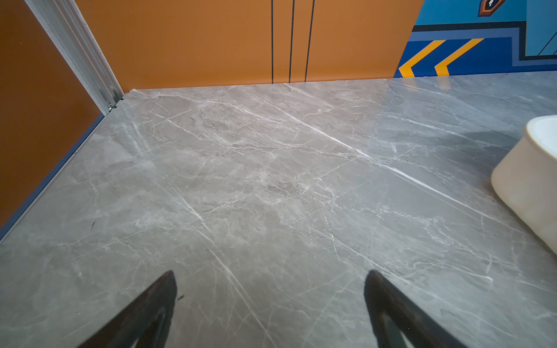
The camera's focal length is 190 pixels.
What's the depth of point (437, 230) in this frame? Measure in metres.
about 0.189 metres

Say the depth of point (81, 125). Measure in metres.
about 0.346 metres

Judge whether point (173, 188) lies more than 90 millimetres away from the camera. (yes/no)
yes

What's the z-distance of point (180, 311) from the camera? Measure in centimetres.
about 14.8 centimetres

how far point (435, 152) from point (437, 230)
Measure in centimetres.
about 12.1 centimetres

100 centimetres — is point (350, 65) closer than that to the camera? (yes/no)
yes

